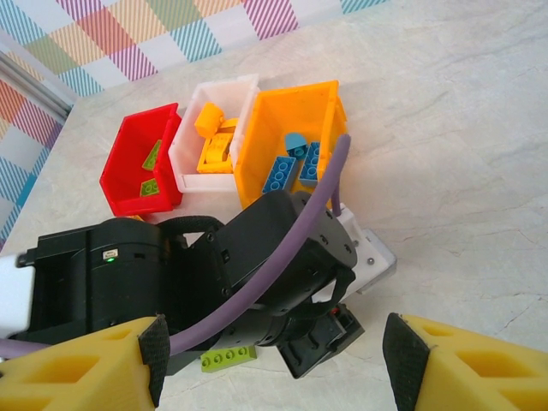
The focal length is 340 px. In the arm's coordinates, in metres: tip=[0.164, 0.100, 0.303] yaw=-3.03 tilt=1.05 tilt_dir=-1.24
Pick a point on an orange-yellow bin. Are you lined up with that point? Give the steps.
Orange-yellow bin: at (309, 110)
Going straight down, the gripper lands at: (385, 390)
Error right in the picture ≈ -0.037 m
Error up in the picture ≈ 0.350 m
Picture right, in the arm's axes = (cos(yaw), sin(yaw)) = (cos(-3.03), sin(-3.03)) = (-0.994, -0.111)
Picture up, in the arm's axes = (-sin(yaw), cos(yaw)) = (0.111, -0.994)
Move = error right × picture right + error up × picture up = -0.037 × (-0.994, -0.111) + 0.350 × (0.111, -0.994) = (0.076, -0.344) m
Target = tip + move = (0.164, 0.100) + (0.076, -0.344) = (0.240, -0.244) m
Distance to move = √(0.076² + (-0.344)²) = 0.352 m
Lined up (within 0.02 m)? 0.352 ≥ 0.02, so no
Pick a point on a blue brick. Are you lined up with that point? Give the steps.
Blue brick: at (282, 175)
Going straight down, the gripper lands at: (385, 390)
Error right in the picture ≈ -0.087 m
Error up in the picture ≈ 0.263 m
Picture right, in the arm's axes = (cos(yaw), sin(yaw)) = (cos(-3.03), sin(-3.03)) = (-0.994, -0.111)
Picture up, in the arm's axes = (-sin(yaw), cos(yaw)) = (0.111, -0.994)
Move = error right × picture right + error up × picture up = -0.087 × (-0.994, -0.111) + 0.263 × (0.111, -0.994) = (0.116, -0.252) m
Target = tip + move = (0.164, 0.100) + (0.116, -0.252) = (0.280, -0.152) m
Distance to move = √(0.116² + (-0.252)²) = 0.277 m
Lined up (within 0.02 m)? 0.277 ≥ 0.02, so no
